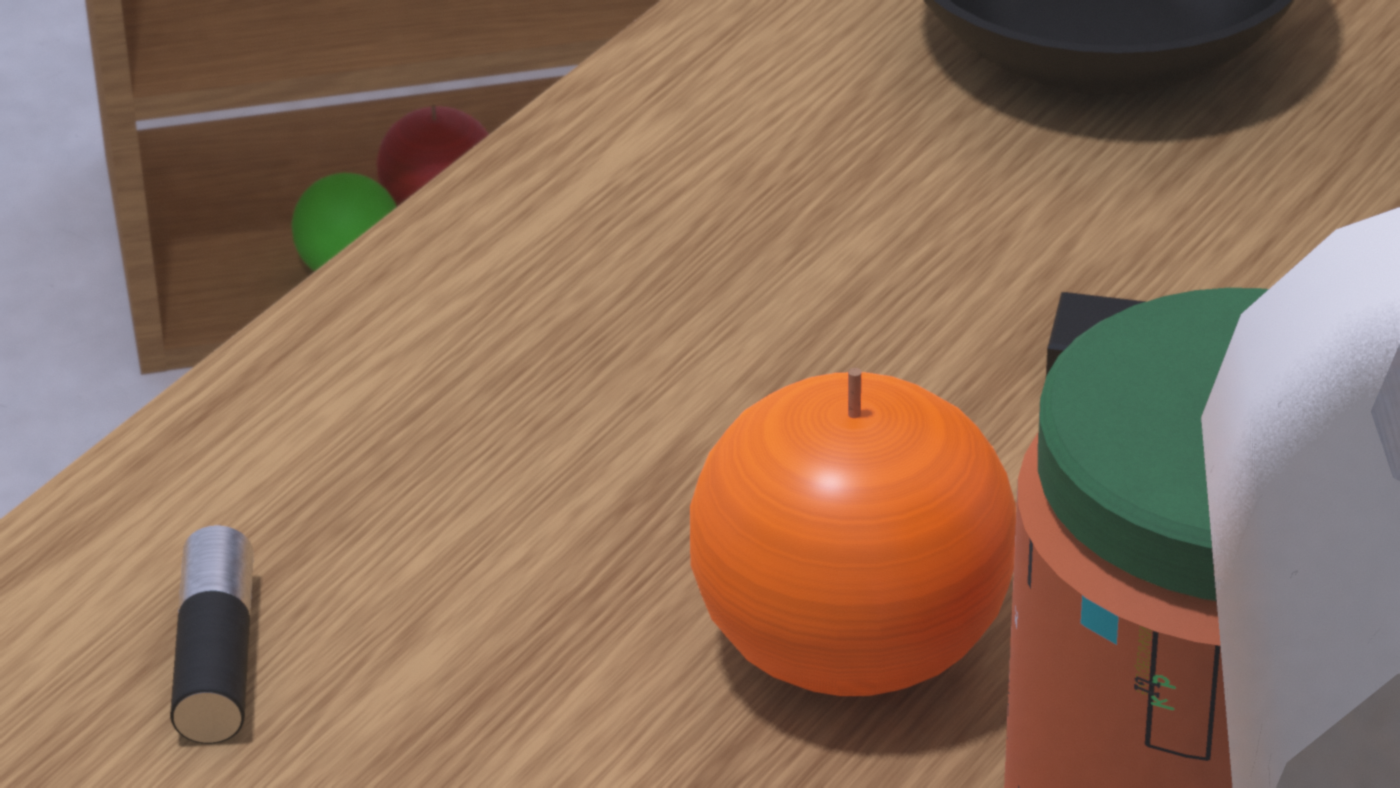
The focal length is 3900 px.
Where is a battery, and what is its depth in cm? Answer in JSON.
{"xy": [212, 635], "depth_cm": 75.8}
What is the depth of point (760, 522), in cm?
73.1
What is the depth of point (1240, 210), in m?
0.892
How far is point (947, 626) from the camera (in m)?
0.735
